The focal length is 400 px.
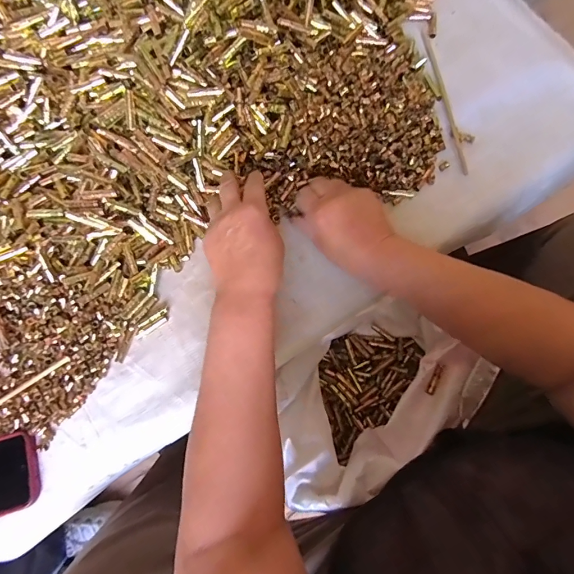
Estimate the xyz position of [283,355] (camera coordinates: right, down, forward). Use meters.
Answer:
(-0.004, 0.088, 0.507)

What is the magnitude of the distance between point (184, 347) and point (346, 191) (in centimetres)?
25.6

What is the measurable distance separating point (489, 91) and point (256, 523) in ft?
1.814

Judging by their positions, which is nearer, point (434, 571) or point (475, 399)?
point (434, 571)

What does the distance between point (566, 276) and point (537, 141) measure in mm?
176

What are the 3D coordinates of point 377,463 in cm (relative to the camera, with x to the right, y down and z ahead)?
(10.4, 20.2, 45.4)

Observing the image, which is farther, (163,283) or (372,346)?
(372,346)

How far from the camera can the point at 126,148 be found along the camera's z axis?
0.446 meters

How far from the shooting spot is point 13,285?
46.5cm

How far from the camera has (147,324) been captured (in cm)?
46.4

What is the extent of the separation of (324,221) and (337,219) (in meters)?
0.013

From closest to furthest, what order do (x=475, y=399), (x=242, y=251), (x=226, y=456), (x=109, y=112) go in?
(x=226, y=456)
(x=242, y=251)
(x=109, y=112)
(x=475, y=399)

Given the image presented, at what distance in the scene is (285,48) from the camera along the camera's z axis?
439 millimetres

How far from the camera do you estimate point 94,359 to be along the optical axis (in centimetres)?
45.4

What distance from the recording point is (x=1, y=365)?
1.509ft

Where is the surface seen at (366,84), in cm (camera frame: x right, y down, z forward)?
(9.3, -23.7, 46.2)

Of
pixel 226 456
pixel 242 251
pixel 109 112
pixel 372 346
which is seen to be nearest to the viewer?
pixel 226 456

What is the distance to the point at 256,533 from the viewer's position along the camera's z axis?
0.946 ft

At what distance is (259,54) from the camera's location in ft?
1.438

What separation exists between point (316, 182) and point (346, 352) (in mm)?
269

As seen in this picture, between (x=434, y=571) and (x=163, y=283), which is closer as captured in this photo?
(x=434, y=571)

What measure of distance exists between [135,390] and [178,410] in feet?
0.183

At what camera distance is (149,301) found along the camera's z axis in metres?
0.475
